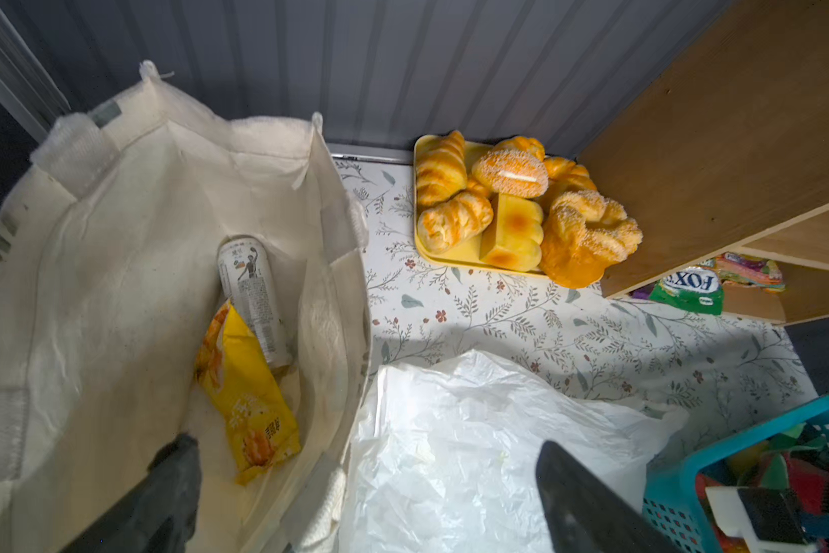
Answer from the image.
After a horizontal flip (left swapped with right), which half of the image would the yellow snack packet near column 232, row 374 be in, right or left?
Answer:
right
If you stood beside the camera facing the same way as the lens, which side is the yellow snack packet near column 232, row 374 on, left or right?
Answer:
left
